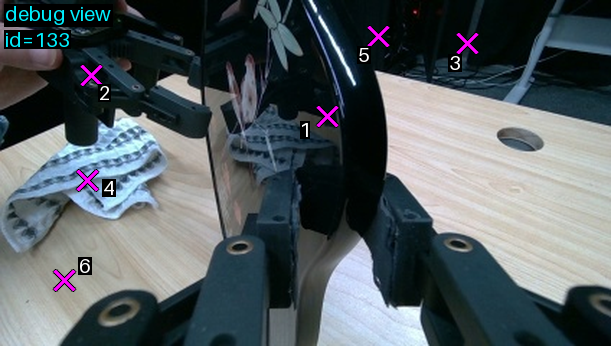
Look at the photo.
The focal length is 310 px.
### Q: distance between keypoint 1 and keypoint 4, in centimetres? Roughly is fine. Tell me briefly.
approx 31 cm

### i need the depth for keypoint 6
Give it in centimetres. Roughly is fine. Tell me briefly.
27 cm, roughly.

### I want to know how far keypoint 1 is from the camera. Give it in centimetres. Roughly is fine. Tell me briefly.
Roughly 8 cm from the viewpoint.

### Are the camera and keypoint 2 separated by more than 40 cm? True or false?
False

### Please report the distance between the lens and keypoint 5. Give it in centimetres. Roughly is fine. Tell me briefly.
That's 152 cm.

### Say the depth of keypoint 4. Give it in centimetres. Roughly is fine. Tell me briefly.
It's about 31 cm away.

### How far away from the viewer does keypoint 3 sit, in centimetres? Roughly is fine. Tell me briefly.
Maybe 191 cm.

